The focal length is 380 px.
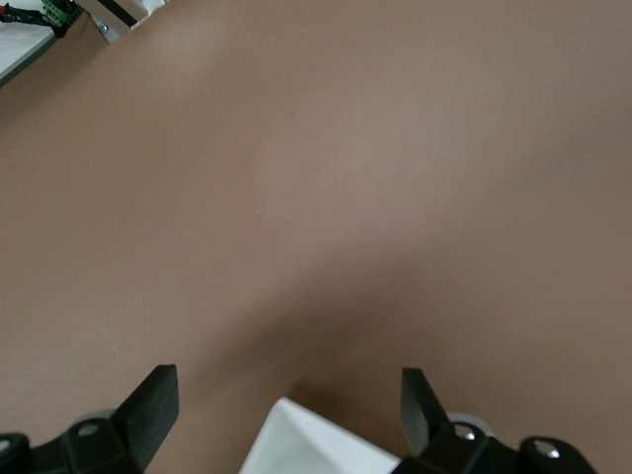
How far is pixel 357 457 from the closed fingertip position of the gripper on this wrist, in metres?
0.216

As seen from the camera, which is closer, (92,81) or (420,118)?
(420,118)

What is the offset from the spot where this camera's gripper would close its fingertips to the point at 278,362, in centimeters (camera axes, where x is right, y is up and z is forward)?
(-3.1, -7.2, 24.1)

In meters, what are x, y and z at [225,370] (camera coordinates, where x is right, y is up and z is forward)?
(-0.100, -0.143, 0.412)

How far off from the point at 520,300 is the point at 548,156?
14.3 cm

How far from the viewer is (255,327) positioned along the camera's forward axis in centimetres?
40.6

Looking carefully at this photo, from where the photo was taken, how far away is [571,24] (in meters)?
0.357

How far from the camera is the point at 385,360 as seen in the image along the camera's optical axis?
15.47 inches

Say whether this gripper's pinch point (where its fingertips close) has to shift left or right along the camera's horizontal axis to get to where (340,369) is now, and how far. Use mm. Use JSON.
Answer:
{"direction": "right", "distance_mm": 33}

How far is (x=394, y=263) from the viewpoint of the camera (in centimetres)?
38.7

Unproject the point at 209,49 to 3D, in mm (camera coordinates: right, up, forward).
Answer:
(-113, 197, 396)

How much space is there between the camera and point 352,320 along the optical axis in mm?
394

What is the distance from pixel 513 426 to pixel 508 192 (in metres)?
0.236

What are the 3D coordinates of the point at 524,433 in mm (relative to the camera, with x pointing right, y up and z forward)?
(208, -196, 382)

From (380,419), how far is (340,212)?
0.719 feet

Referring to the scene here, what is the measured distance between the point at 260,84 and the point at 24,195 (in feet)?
0.966

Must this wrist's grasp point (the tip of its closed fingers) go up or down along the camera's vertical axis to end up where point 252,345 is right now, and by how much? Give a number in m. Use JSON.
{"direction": "down", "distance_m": 0.054}

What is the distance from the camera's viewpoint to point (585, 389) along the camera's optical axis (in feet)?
1.225

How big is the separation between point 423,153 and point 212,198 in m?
0.221

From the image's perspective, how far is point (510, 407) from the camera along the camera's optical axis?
1.254 feet

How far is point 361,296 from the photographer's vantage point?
0.392m

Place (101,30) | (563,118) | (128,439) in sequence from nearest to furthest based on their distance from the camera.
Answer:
(128,439) → (563,118) → (101,30)

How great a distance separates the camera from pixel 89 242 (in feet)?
1.379

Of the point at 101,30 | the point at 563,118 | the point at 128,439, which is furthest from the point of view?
the point at 101,30

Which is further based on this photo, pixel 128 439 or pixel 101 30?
pixel 101 30

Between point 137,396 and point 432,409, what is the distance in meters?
0.093
